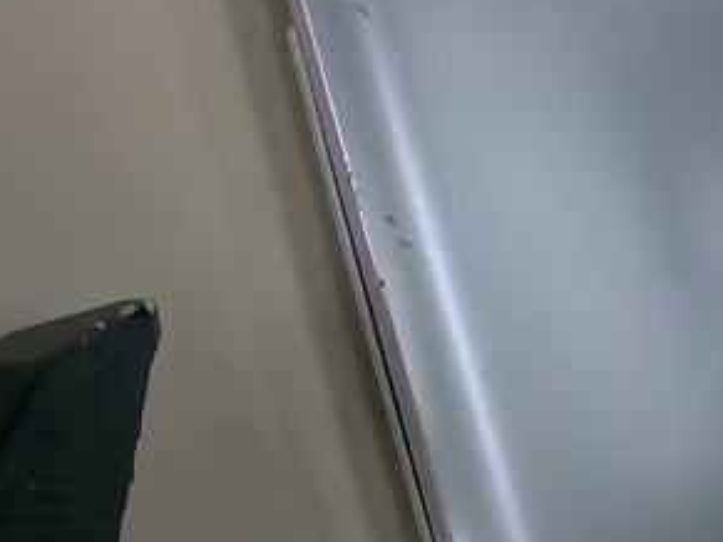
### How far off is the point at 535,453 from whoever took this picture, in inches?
About 5.1 inches from the camera.

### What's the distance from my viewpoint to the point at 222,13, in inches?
I'd estimate 4.9 inches.

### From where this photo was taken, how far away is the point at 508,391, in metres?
That's 0.129 metres.

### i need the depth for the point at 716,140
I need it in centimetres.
It's about 16.9 centimetres away.

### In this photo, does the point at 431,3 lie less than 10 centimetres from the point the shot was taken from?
no

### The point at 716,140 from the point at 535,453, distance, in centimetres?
Just about 7.3 centimetres.

